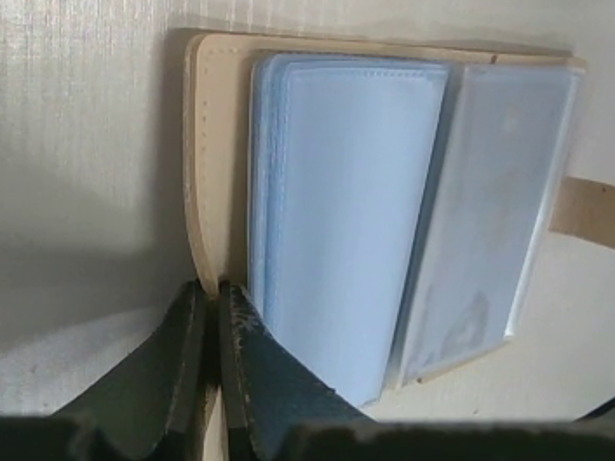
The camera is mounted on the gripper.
Query: I'm trying to figure out how much farther back point <30, 101> is than point <305, 411>. Any idea? Reply in plain English.
Result: Point <30, 101> sits deeper in the scene than point <305, 411>, by 0.027 meters.
Query: How far from point <453, 409> is point <37, 287>? Reply in plain English.
Result: As the crow flies, point <37, 287> to point <453, 409> is 0.177 meters.
Query: How much more remote from the camera is point <453, 409> than point <363, 261>? Reply in plain English.
Result: From the camera, point <453, 409> is more distant than point <363, 261> by 0.083 meters.
